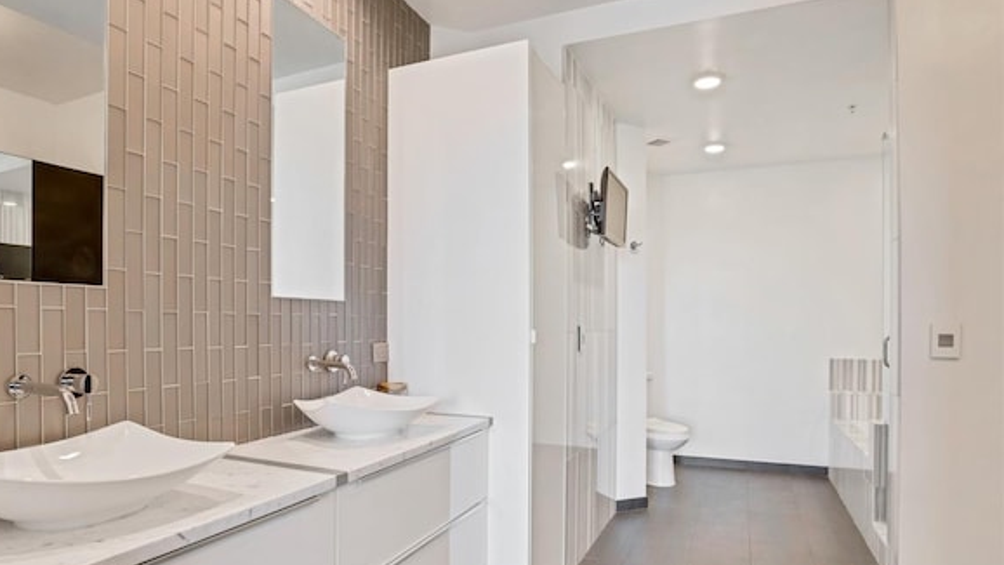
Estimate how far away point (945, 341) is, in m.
2.27
